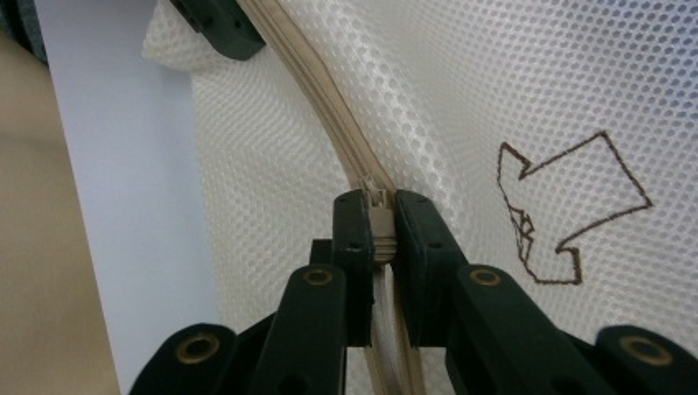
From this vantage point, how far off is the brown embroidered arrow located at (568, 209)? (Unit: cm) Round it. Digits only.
14
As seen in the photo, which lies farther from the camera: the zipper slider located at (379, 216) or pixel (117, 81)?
pixel (117, 81)
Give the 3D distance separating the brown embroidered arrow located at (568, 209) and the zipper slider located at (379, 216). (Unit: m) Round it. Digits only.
0.09
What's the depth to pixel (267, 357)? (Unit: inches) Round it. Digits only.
2
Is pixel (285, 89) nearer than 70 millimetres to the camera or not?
no
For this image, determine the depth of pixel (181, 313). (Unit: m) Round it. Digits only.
0.17
